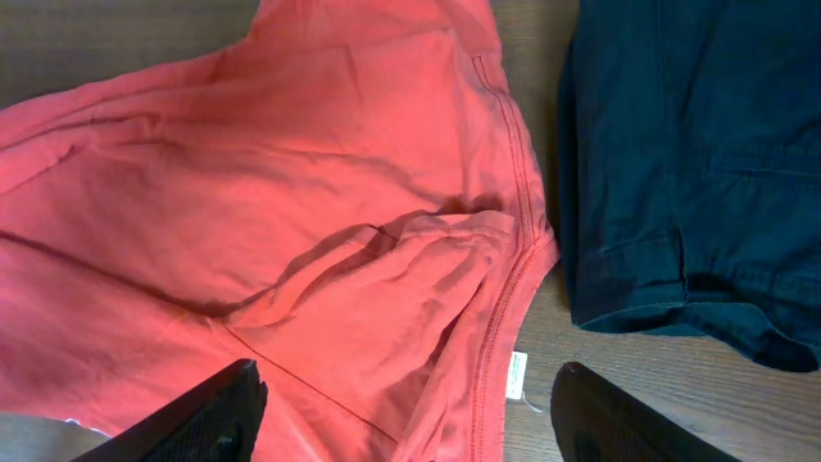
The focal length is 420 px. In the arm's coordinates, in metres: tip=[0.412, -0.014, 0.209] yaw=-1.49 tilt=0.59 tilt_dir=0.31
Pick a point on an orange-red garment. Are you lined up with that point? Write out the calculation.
Orange-red garment: at (272, 196)
Going straight down, the gripper lands at: (451, 319)
Offset right in the picture ≈ -0.146 m
Offset up in the picture ≈ 0.096 m
Picture right, in the arm's axes = (cos(yaw), sin(yaw)) = (cos(-1.49), sin(-1.49)) = (0.081, -0.997)
Picture up, in the arm's axes = (-sin(yaw), cos(yaw)) = (0.997, 0.081)
Move = offset right * picture right + offset up * picture up = -0.146 * (0.081, -0.997) + 0.096 * (0.997, 0.081) = (0.084, 0.153) m
New position = tip + move = (0.412, -0.014) + (0.084, 0.153) = (0.496, 0.139) m
Distance to move = sqrt(0.084^2 + 0.153^2) = 0.175 m
Lined up (within 0.02 m)? 0.175 >= 0.02, so no
